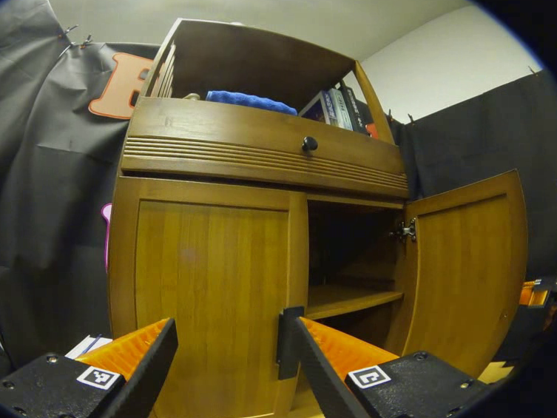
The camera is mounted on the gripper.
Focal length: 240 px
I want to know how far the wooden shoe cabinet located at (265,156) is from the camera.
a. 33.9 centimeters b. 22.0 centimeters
a. 33.9 centimeters
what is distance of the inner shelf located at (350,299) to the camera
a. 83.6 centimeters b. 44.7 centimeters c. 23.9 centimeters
b. 44.7 centimeters
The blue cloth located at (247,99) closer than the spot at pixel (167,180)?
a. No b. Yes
a. No
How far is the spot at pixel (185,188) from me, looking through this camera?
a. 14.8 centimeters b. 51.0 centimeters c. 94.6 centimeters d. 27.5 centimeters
d. 27.5 centimeters
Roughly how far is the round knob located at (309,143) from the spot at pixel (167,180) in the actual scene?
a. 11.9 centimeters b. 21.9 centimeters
b. 21.9 centimeters
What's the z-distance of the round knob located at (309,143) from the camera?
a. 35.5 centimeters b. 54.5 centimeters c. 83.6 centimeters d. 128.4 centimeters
a. 35.5 centimeters
